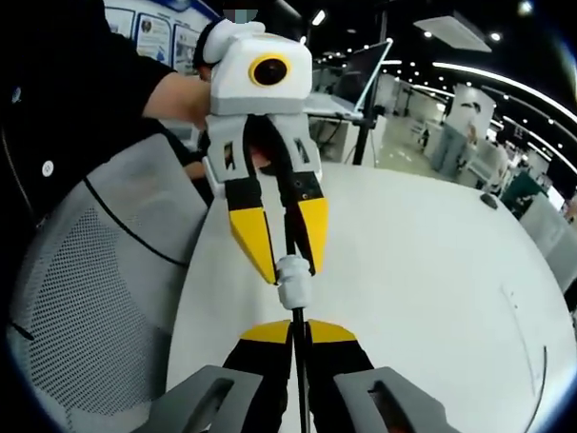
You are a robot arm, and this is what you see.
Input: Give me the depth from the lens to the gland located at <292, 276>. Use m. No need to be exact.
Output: The camera is 0.11 meters from the gland located at <292, 276>.
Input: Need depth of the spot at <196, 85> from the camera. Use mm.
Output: Roughly 187 millimeters from the viewpoint.
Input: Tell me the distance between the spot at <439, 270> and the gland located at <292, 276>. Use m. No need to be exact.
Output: Roughly 0.30 meters.
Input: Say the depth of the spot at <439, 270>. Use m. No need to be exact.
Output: Roughly 0.26 meters.
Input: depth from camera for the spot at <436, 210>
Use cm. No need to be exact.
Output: Around 41 centimeters.
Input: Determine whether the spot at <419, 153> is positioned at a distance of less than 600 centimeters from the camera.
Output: yes
